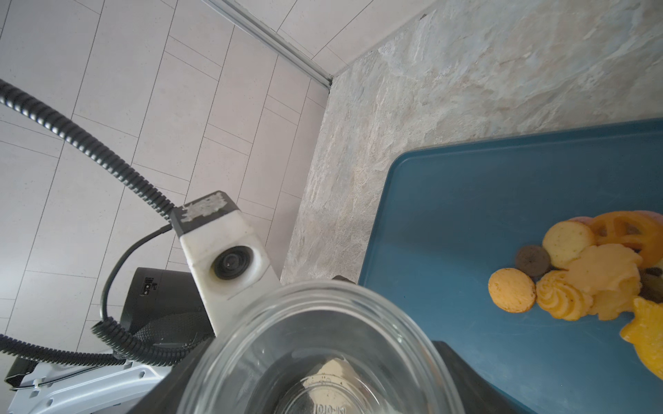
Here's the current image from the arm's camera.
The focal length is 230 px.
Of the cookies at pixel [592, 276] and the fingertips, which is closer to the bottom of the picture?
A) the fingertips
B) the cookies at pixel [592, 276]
A)
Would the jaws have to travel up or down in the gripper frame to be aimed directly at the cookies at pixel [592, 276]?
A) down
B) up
A)
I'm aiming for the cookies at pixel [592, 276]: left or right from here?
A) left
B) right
B)
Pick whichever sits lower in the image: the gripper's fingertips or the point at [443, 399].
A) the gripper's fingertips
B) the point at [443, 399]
B)
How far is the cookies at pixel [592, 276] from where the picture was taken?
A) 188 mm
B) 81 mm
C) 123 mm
A)
